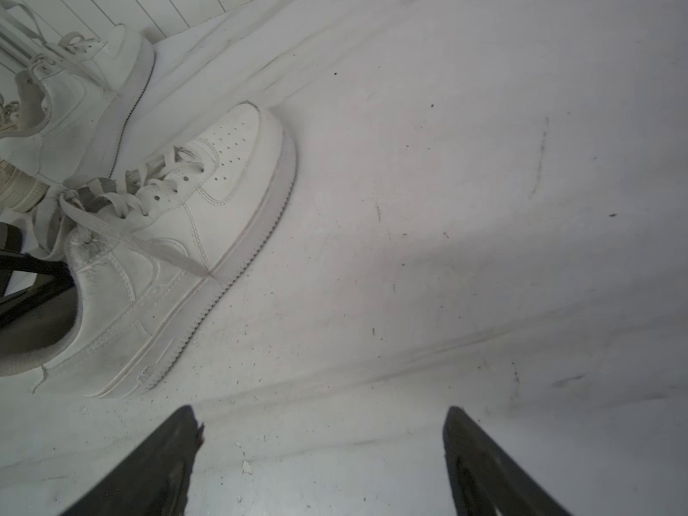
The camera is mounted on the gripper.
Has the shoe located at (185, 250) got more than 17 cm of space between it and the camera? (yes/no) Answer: yes
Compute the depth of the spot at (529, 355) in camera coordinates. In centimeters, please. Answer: Estimated at 17.4 cm.
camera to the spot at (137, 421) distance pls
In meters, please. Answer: The camera is 0.243 m from the spot at (137, 421).
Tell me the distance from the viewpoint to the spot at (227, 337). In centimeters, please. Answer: Around 24.0 cm.
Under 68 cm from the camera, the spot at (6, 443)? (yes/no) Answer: yes
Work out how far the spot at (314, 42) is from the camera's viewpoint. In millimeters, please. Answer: It's roughly 331 mm from the lens.
